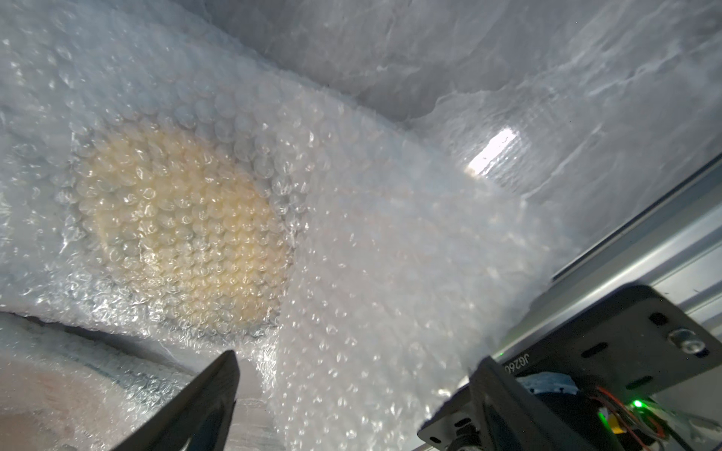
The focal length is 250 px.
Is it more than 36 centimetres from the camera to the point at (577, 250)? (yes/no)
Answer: no
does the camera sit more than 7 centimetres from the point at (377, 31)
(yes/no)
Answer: yes
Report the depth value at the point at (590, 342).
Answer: approximately 15.2 centimetres
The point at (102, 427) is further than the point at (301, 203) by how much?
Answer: approximately 11.3 centimetres
